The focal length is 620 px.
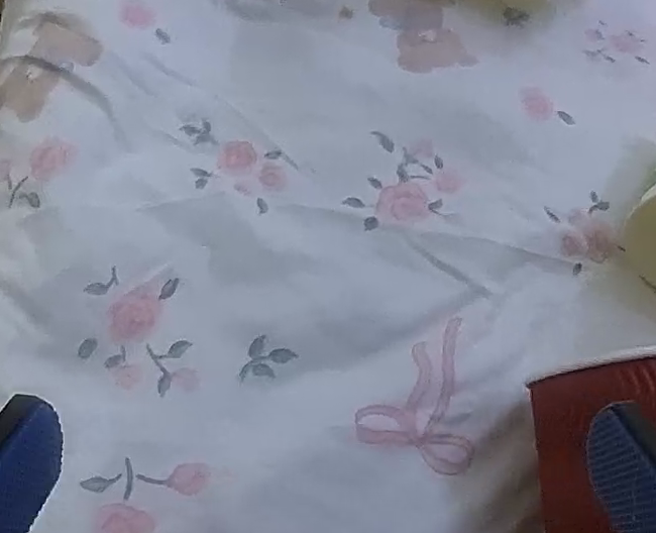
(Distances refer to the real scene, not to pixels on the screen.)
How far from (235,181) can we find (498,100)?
13.9cm

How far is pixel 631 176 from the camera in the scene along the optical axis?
0.294 m

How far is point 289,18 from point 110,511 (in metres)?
0.252

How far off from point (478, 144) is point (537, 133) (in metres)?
0.034

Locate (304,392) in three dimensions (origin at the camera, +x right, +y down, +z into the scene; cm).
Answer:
(-0.9, 4.7, 23.2)

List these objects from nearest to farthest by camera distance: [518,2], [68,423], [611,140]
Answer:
[68,423] → [611,140] → [518,2]

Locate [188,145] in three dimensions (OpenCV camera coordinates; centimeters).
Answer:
(-6.3, -5.4, 27.2)

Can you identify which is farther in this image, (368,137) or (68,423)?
(368,137)

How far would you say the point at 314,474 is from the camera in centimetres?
21.7

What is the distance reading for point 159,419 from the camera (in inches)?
8.55

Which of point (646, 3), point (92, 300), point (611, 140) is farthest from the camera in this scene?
point (646, 3)

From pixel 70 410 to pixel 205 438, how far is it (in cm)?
5.1

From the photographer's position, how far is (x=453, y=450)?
0.751 feet

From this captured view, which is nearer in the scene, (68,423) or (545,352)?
(68,423)

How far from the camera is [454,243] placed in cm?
26.7

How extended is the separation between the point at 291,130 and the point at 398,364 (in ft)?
0.389

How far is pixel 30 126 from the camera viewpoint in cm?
25.2

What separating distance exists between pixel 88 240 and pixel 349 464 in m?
0.134

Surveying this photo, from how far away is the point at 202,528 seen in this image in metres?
0.200

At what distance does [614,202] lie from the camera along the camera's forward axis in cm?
28.6

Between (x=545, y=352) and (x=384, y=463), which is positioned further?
(x=545, y=352)

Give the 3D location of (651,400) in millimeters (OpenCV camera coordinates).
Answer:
(104, 45, 179)

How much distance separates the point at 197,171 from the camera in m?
0.267
